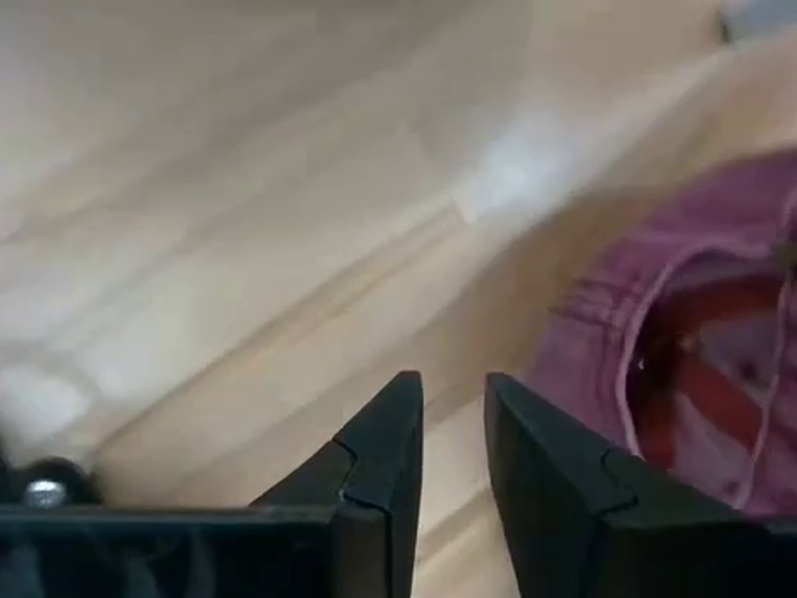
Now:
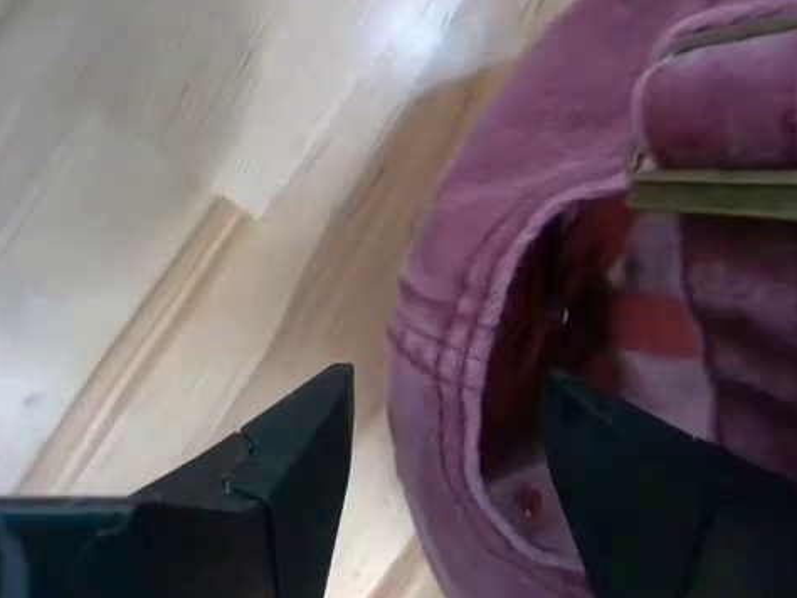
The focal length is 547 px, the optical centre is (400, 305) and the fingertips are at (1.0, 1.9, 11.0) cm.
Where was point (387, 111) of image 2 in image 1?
[558, 199]
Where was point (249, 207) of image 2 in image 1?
[466, 214]
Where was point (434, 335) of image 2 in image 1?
[609, 304]
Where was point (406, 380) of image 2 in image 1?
[576, 331]
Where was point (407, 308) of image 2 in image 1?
[586, 291]
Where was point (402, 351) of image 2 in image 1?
[575, 316]
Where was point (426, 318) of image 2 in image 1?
[604, 295]
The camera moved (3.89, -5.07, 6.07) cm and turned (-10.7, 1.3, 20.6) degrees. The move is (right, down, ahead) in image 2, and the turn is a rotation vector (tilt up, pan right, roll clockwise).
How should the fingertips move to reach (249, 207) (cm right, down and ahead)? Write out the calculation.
Same point in image 1: (466, 214)
Lens distortion: small
Without the rotation = (466, 214) rotated by (10.7, -1.3, -20.6) degrees = (400, 90)
Parallax in x = 400 - 249 = 151 px
Pixels from centre = 400 - 400 = 0 px
Depth = (focal length * move right - pixels from centre * move ahead) / parallax = (547 * 3.89 - 0 * 6.07) / 151 = (2127.83 - 0) / 151 = 2127.83 / 151 = 14.1 cm
Right of the camera = (x - centre x) * depth / focal length = (249 - 400) * 14.1 / 547 = -3.9 cm
Down from the camera = (y - centre y) * depth / focal length = (207 - 305) * 14.1 / 547 = -2.5 cm
Offset = (right, down, depth) - fingertips = (-3.9, -2.5, 14.1) - (1.0, 1.9, 11.0) = (-4.9, -4.4, 3.1) cm
Between the fingers? no
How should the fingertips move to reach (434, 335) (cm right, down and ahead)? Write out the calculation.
Same point in image 1: (609, 304)
Lens distortion: small
Without the rotation = (609, 304) rotated by (10.7, -1.3, -20.6) degrees = (569, 130)
Parallax in y = 130 - 335 = -205 px
Pixels from centre = 130 - 305 = -175 px
Depth = (focal length * move down - pixels from centre * move ahead) / parallax = (547 * (-5.07) - (-175) * 6.07) / (-205) = (-2773.29 - (-1062.25)) / (-205) = -1711.04 / (-205) = 8.3 cm
Right of the camera = (x - centre x) * depth / focal length = (434 - 400) * 8.3 / 547 = 0.5 cm
Down from the camera = (y - centre y) * depth / focal length = (335 - 305) * 8.3 / 547 = 0.5 cm
Offset = (right, down, depth) - fingertips = (0.5, 0.5, 8.3) - (1.0, 1.9, 11.0) = (-0.5, -1.4, -2.7) cm
Between the fingers? no
